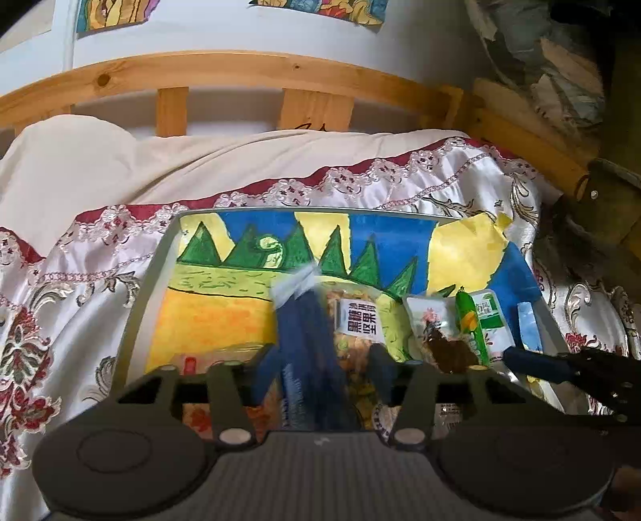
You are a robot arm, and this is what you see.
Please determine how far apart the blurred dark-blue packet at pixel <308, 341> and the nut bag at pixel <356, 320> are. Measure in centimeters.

4.7 centimetres

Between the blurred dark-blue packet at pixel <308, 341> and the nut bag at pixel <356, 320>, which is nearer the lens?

the blurred dark-blue packet

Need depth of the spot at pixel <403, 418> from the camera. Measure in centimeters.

6.6 centimetres

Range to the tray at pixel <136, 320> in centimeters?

19.1 centimetres

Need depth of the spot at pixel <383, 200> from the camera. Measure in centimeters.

34.3 centimetres

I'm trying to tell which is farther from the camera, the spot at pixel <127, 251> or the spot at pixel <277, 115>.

the spot at pixel <277, 115>

